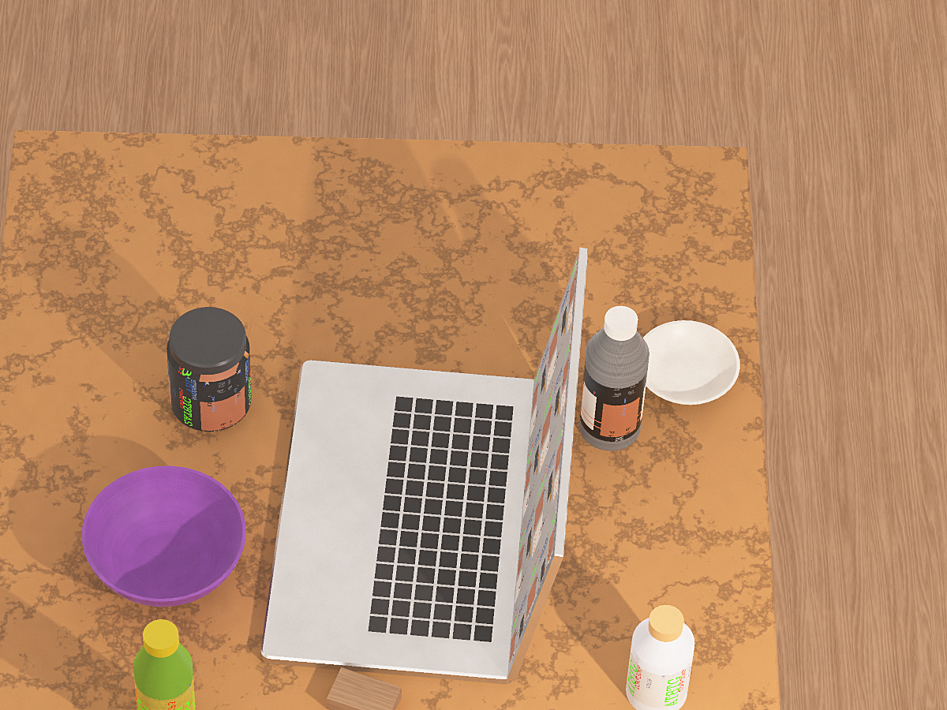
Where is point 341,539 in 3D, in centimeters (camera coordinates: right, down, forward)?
(-12.1, 16.9, 317.6)

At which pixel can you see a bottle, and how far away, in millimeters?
(163,670), 2946 millimeters

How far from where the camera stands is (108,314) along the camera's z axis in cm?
333.9

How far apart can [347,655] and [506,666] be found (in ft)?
0.466

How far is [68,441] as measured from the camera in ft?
10.654

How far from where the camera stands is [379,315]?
334.9 centimetres

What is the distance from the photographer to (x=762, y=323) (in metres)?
4.285

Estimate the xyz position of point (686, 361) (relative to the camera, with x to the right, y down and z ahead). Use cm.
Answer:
(20.3, 0.6, 332.2)

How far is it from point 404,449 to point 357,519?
0.090m

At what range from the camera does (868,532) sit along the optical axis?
13.456 ft

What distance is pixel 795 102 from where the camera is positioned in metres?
4.507

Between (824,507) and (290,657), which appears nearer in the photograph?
(290,657)

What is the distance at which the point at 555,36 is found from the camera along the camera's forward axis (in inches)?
179.63

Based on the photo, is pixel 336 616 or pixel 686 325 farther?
pixel 686 325

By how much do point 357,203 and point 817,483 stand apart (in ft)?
3.061

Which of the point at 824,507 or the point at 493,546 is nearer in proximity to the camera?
the point at 493,546

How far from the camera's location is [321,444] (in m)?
3.240

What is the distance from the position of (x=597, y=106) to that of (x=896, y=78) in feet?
1.303
